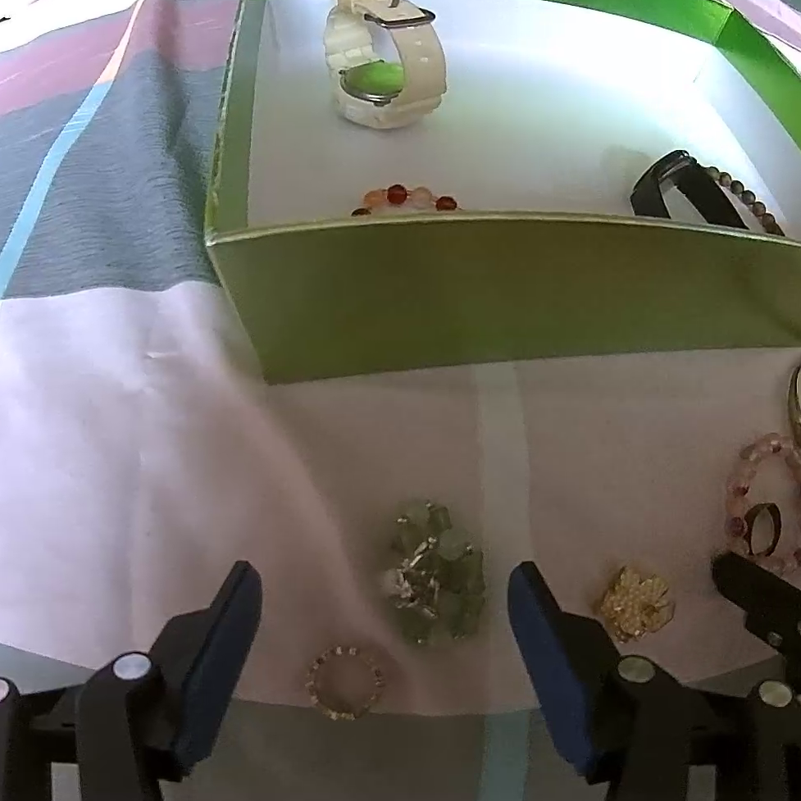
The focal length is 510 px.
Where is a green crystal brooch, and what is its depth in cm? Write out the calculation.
Location: (434, 571)
Edges: (426, 500), (438, 642)
Size in the image = sqrt((438 - 426)^2 + (642 - 500)^2) = 143 px
Actual size: about 4.1 cm
Depth = focal length * actual size / size in the image = 510 * 4.1 / 143 = 14.6 cm
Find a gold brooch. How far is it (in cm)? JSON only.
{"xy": [632, 601], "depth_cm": 13.0}
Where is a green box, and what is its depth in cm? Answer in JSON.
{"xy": [546, 305], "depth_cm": 12.4}
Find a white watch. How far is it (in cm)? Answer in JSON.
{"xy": [382, 59], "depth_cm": 18.2}
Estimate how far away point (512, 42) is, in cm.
20.7
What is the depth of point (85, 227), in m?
0.169
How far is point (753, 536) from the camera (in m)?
0.144
